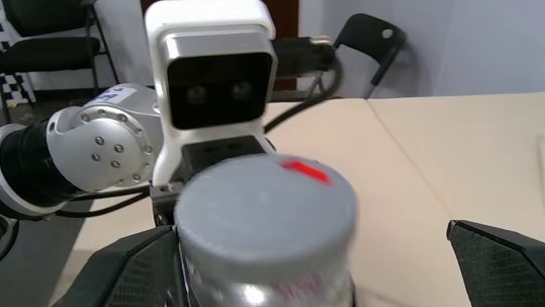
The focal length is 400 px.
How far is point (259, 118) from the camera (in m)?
0.186
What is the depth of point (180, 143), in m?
0.184
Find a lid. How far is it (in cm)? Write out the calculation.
Pixel: (263, 217)
Opposite edges: (175, 212), (354, 223)
Apparent span = sqrt((354 - 175)^2 + (223 - 212)^2) = 179 px
Physical span ≈ 4.6 cm
Distance from the camera = focal length * physical span / apparent span = 400 * 4.6 / 179 = 10.3 cm
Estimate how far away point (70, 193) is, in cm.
26.8
